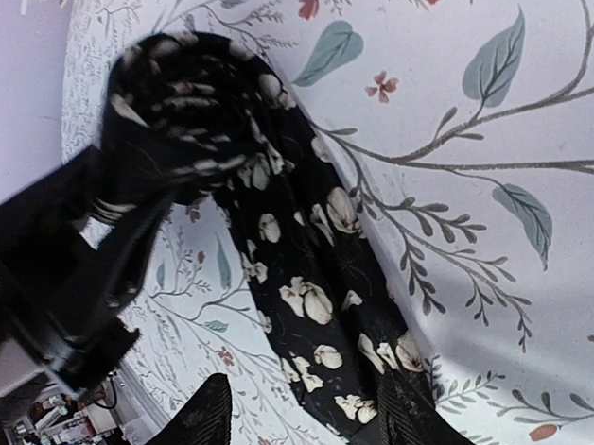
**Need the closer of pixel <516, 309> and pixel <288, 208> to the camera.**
Pixel <516, 309>.

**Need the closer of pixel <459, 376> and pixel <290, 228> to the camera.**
Pixel <459, 376>.

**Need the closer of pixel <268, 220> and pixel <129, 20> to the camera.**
Pixel <268, 220>.

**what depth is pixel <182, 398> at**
0.274 meters.

